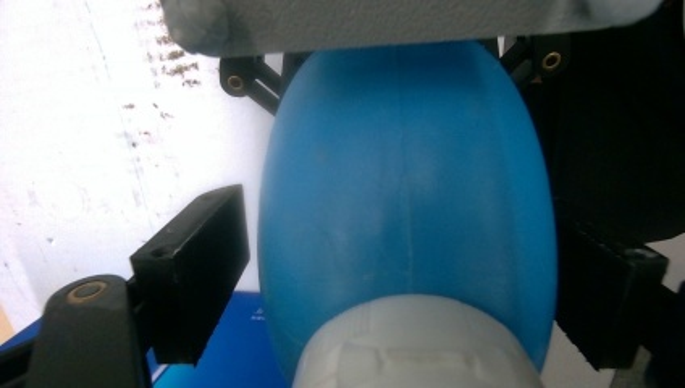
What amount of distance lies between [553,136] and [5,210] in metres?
0.55

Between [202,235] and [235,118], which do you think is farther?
[235,118]

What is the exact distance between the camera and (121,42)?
26.7 cm

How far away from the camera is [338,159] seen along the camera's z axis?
68mm

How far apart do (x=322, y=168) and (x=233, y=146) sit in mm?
237

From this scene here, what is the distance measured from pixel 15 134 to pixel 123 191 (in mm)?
103

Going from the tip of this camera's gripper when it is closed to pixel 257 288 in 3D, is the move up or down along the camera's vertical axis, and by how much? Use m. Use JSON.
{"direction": "down", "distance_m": 0.082}

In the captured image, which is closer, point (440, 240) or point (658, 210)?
point (440, 240)

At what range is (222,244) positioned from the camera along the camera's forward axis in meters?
0.09

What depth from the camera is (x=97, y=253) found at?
1.118 feet

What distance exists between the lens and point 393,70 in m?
0.07

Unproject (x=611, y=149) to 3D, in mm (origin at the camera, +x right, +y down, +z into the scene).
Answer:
(265, -44, 343)

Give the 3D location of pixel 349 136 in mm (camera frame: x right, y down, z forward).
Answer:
(1, -11, 69)

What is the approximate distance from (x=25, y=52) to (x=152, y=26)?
112 mm

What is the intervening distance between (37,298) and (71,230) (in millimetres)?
106

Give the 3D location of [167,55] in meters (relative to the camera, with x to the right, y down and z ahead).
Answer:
(-0.135, -0.106, 0.267)

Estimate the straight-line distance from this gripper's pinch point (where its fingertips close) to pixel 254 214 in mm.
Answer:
212

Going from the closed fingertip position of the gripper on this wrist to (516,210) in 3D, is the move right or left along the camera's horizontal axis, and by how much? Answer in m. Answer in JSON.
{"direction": "right", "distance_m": 0.023}

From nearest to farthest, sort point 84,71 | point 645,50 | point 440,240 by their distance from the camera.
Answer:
point 440,240 → point 84,71 → point 645,50

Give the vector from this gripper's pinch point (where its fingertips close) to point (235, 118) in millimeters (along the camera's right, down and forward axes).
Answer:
(-95, -68, 165)

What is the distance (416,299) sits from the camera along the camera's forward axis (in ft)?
0.20

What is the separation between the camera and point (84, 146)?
0.30 meters

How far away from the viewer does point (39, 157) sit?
1.017 ft

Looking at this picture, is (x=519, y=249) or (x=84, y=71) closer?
(x=519, y=249)

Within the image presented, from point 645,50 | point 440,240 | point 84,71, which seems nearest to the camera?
point 440,240

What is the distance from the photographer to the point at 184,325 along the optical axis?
0.07 meters

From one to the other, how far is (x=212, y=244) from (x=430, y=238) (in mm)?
52
